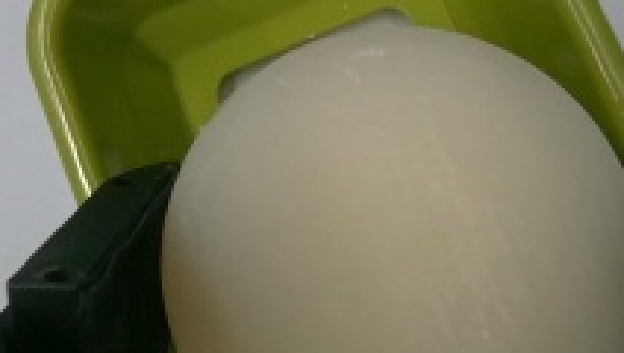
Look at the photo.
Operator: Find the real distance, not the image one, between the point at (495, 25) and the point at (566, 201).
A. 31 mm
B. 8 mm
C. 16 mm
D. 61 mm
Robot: D
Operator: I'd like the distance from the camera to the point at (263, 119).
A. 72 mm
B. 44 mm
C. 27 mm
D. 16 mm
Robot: A
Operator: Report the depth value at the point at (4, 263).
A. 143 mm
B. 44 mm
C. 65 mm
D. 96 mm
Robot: A
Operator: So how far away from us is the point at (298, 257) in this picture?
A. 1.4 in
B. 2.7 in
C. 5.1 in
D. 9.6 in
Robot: B
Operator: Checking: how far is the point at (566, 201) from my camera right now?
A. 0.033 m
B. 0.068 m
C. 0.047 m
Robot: B
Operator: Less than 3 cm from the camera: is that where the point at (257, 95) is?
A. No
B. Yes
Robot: A
